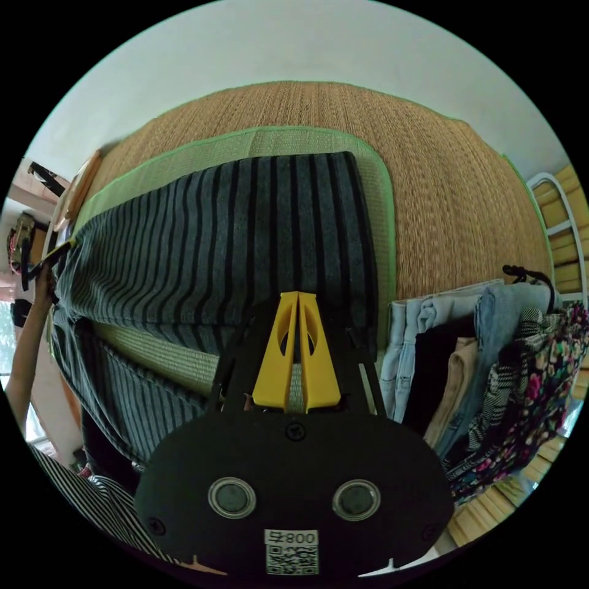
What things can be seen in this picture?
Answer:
There are dark striped pants, a row of folded clothes, woven mats, a black gripper with yellow fingers, and a person's arm.
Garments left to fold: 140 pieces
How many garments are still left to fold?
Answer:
There are 140 pieces left to fold.
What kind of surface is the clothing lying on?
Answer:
Woven straw mats
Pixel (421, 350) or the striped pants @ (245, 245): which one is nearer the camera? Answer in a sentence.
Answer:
For pixel (421, 350) versus the striped pants @ (245, 245), closer to the camera is pixel (421, 350).
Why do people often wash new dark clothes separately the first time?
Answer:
The dye can run and stain lighter clothes.
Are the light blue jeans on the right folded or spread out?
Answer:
The light blue jeans are folded.
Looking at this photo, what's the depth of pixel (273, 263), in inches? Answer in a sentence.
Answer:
Seen from the camera, pixel (273, 263) lies at a depth of 6.6 inches.
